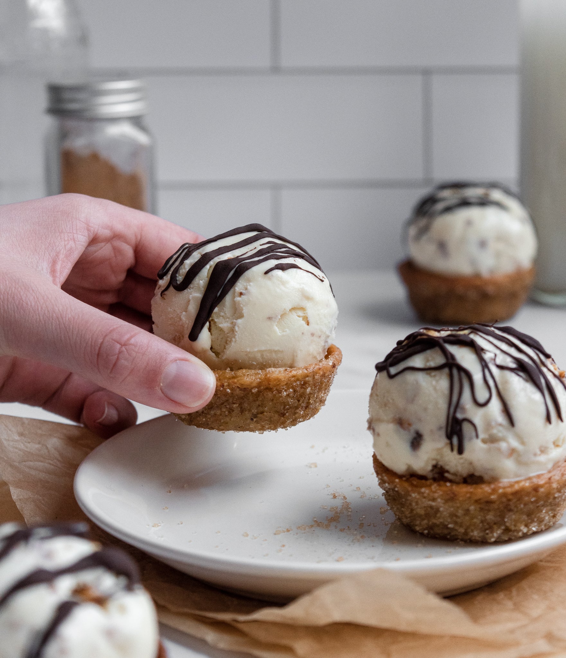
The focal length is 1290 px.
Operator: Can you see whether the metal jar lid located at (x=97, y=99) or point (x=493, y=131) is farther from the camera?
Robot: point (x=493, y=131)
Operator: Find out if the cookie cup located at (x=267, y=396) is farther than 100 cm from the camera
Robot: no
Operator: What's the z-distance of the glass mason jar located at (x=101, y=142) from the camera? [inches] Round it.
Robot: ~28 in
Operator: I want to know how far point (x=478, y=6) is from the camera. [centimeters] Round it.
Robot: ~84 cm
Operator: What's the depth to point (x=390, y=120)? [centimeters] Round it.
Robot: ~87 cm
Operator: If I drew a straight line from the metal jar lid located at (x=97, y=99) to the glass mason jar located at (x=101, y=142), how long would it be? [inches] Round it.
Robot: ~1 in
